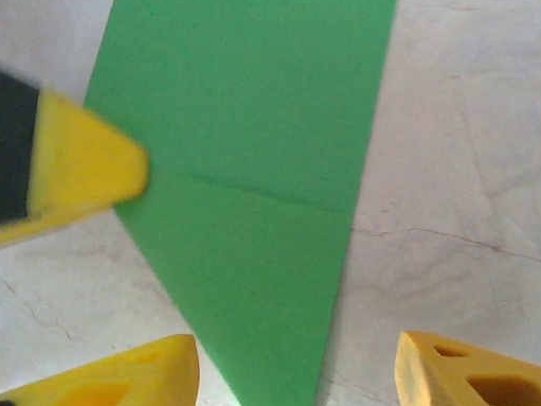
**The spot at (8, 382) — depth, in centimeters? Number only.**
22.4

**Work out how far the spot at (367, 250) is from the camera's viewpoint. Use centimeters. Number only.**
14.5

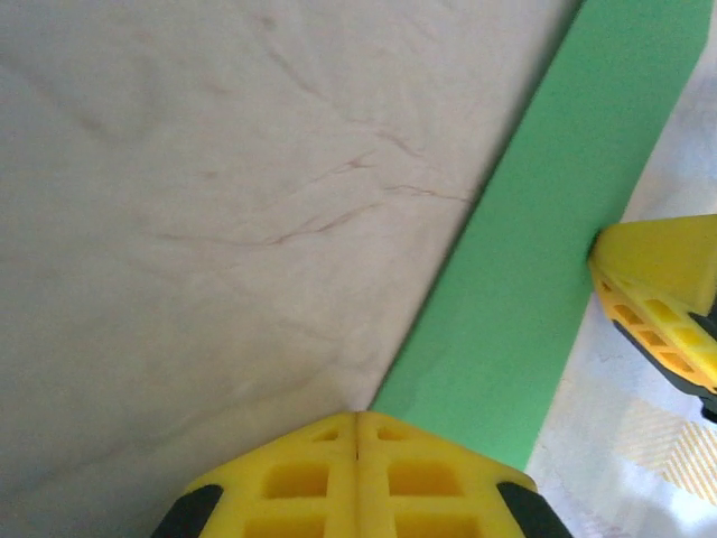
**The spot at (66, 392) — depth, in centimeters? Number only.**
5.4

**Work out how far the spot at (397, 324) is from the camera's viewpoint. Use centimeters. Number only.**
9.5

